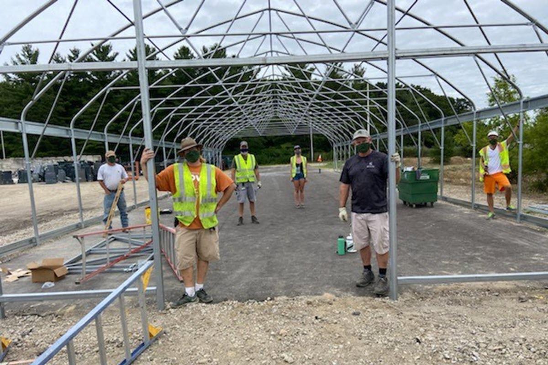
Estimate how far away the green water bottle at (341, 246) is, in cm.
635.5
